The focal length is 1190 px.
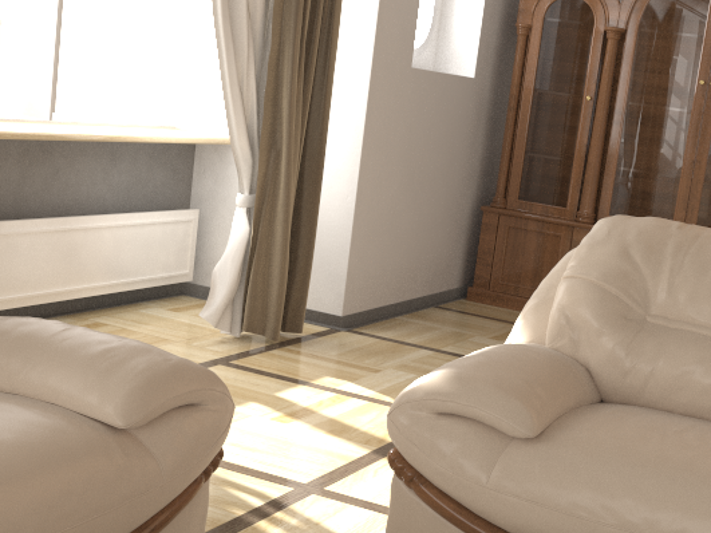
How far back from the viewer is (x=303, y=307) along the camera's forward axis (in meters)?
5.34

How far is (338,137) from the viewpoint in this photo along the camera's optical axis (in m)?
5.53

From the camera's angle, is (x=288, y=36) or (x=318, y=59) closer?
(x=288, y=36)

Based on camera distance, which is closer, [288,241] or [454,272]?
[288,241]

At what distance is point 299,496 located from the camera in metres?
3.33

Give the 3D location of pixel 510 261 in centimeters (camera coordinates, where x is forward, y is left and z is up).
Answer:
(667, -88, 3)

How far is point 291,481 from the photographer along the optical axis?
3.44 metres

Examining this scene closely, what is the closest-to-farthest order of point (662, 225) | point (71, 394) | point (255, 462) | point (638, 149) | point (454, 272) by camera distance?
point (71, 394) < point (662, 225) < point (255, 462) < point (638, 149) < point (454, 272)

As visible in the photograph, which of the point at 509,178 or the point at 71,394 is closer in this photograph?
the point at 71,394

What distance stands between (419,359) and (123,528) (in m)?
2.99

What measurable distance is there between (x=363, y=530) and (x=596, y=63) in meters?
3.94

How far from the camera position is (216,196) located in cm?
587

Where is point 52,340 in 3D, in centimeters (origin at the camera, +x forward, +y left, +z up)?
(248, 61, -15)

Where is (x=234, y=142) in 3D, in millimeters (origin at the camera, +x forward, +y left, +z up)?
(4939, 486, 504)

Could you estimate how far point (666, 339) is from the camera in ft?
9.49

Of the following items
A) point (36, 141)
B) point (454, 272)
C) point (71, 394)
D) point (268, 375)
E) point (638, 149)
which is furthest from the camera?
point (454, 272)

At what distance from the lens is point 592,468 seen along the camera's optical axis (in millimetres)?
2446

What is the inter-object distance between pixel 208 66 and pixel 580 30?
2.03m

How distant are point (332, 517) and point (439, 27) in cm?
394

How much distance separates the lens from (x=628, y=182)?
6.35 metres

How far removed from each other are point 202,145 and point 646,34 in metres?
2.40

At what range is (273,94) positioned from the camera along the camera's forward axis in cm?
495

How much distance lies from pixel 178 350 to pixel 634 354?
2.40 meters
